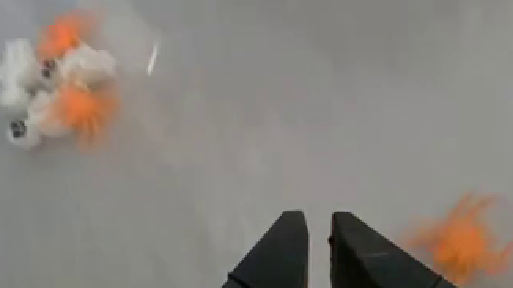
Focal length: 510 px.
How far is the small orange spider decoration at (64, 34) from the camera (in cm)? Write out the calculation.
Actual span ≈ 3.0 cm
Endpoints: (41, 58), (86, 12)
Span in pixels = √((86 - 41)² + (58 - 12)²) = 64 px
Depth = focal length · actual span / span in pixels = 510 · 3.0 / 64 = 23.9 cm
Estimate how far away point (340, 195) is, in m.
0.17
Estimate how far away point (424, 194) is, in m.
0.17
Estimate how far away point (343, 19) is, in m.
0.19
